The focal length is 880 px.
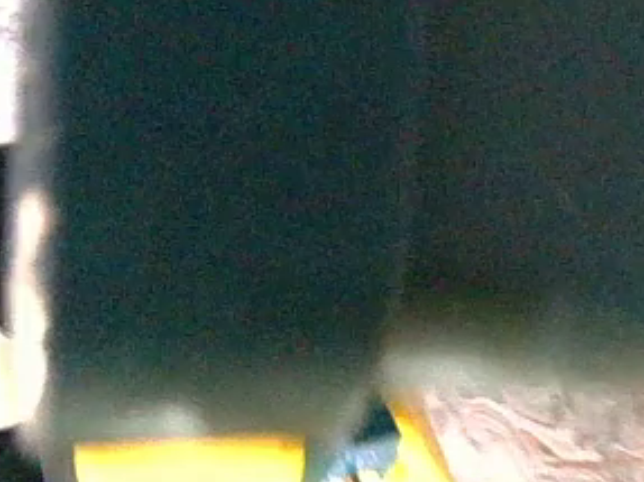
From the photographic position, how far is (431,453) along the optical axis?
0.447 ft

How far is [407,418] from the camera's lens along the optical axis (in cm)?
12.8

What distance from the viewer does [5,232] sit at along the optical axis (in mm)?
191

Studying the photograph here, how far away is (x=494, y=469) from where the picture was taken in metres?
0.26
